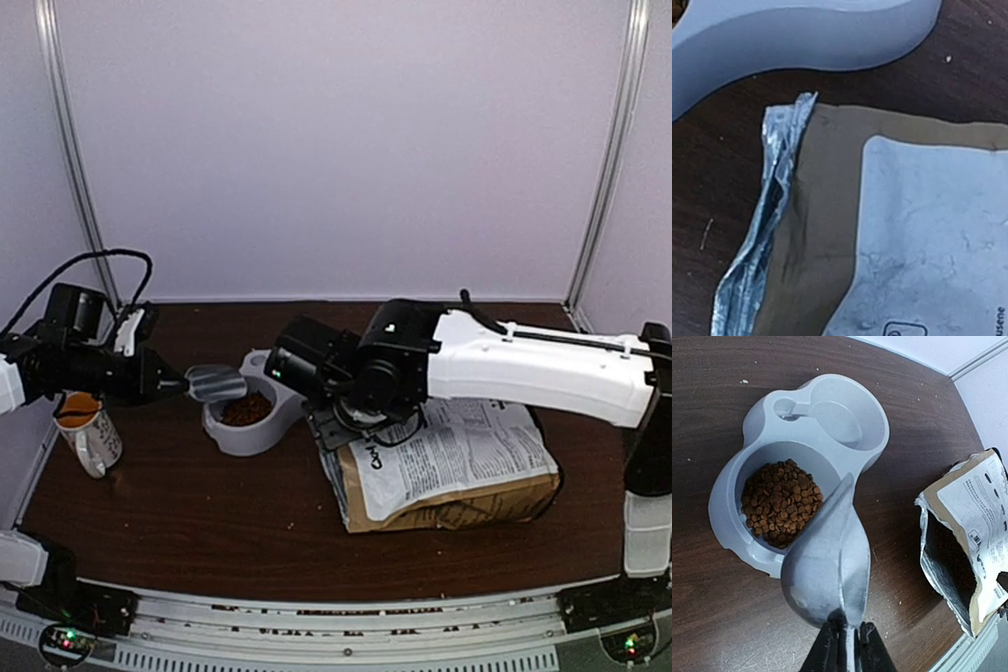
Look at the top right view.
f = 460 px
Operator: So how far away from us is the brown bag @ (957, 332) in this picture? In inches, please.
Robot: 5.6 inches.
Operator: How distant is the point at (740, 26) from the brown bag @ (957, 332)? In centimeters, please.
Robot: 18.5 centimeters.
